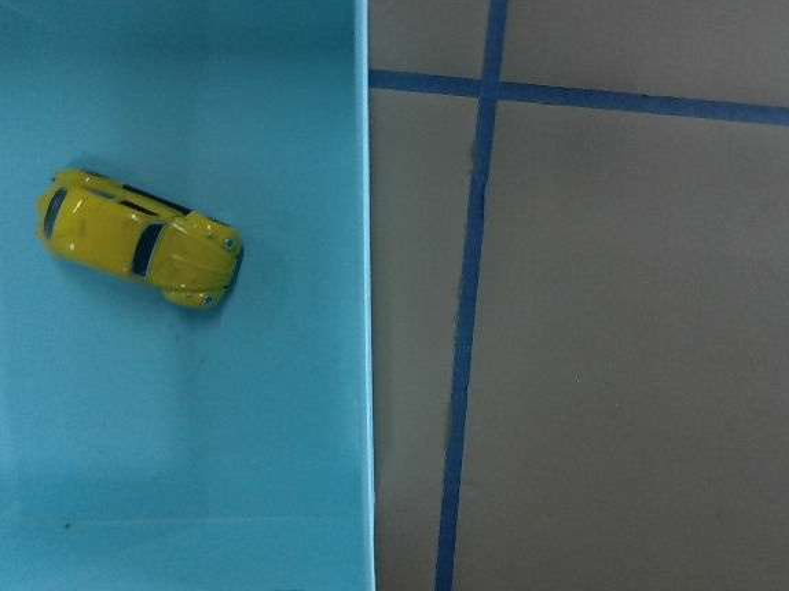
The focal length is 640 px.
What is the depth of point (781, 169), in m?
0.362
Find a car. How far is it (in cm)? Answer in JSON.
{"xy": [102, 223], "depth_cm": 32.0}
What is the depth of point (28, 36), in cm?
34.4
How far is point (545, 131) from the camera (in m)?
0.357
